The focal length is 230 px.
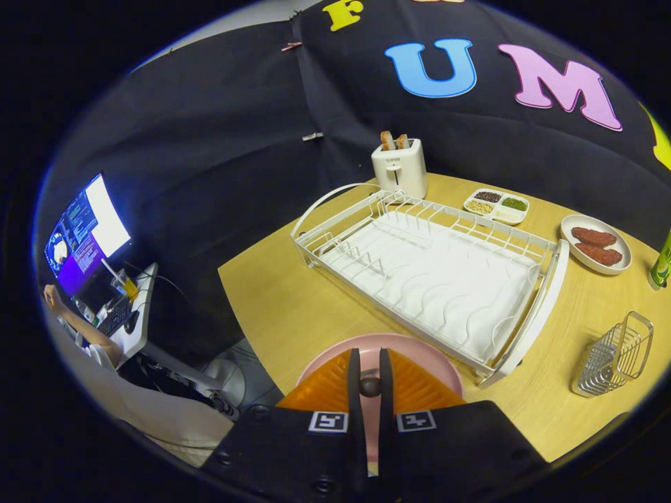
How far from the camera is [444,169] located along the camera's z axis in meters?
0.714

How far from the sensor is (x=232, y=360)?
1.005 m

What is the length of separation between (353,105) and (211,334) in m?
1.373

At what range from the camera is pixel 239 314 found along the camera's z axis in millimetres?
402

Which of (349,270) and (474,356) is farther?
(349,270)

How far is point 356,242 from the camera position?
47.8 centimetres

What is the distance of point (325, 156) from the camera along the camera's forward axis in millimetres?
1004

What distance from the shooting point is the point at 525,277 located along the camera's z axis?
10.51 inches

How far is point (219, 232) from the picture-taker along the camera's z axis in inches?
33.57

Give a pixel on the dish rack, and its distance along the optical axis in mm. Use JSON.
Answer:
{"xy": [433, 272], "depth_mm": 344}

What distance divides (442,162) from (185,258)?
106.3 cm

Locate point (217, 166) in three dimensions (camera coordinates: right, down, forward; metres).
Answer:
(-0.473, -0.377, 0.755)

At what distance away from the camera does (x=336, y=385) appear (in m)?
0.094

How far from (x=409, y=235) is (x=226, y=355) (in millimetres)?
1187

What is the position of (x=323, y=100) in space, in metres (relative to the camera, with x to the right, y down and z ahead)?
(-0.089, -0.786, 0.823)

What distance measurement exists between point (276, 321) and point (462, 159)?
76.7 centimetres

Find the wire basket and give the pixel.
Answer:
(614, 355)

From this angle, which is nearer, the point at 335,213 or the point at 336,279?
the point at 336,279

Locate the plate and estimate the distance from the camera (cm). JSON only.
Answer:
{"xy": [372, 342], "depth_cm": 25.3}

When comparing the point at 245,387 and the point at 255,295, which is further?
the point at 245,387

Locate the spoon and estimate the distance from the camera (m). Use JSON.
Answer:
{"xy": [370, 385], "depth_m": 0.100}
